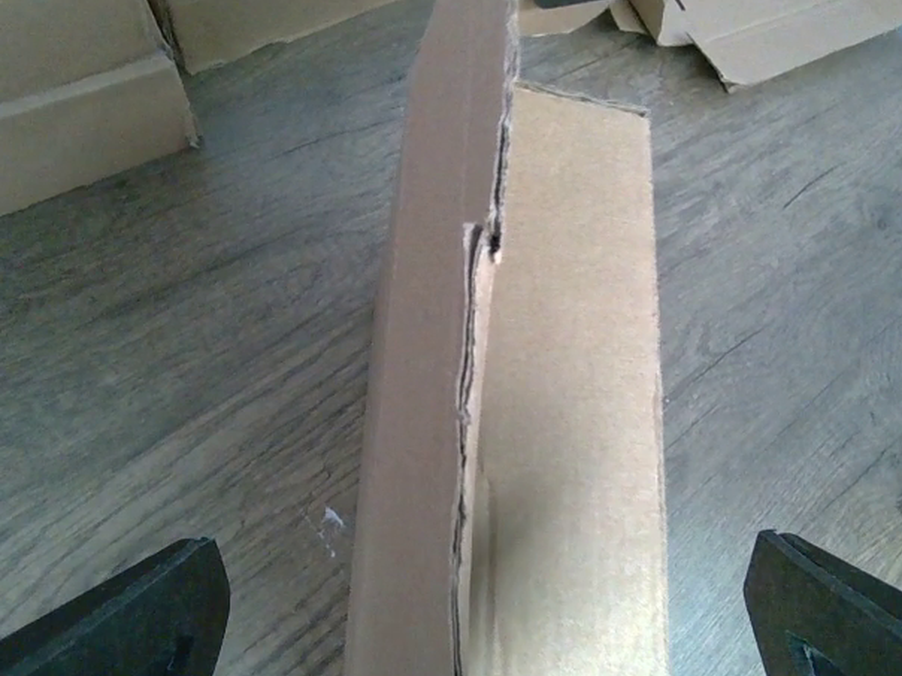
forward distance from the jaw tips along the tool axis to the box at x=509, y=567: 2.1 cm
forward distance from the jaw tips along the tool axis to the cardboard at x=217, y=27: 28.3 cm
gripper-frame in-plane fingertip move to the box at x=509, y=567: right 0.5 cm, then down 2.0 cm
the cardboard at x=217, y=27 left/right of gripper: left
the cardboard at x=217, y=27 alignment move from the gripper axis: left 14.4 cm, then up 10.1 cm
